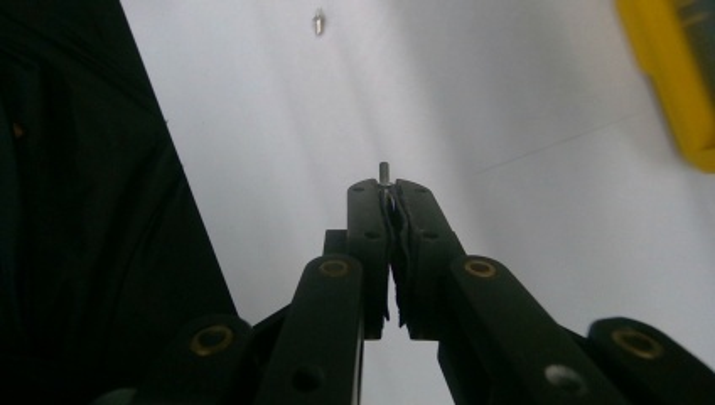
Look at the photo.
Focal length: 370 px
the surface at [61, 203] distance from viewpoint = 13.1 inches.
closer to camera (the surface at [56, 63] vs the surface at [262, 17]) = The surface at [262, 17].
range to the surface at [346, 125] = 10.9 inches.
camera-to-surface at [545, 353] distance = 2.0 inches.
